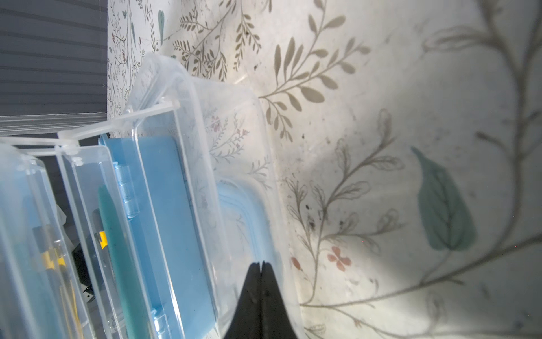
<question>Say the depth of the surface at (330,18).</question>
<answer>0.079 m</answer>
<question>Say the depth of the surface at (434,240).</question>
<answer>0.068 m</answer>
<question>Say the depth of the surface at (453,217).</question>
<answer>0.063 m</answer>
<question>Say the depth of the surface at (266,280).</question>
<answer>0.079 m</answer>
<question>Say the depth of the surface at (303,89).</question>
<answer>0.095 m</answer>
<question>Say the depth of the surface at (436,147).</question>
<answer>0.063 m</answer>
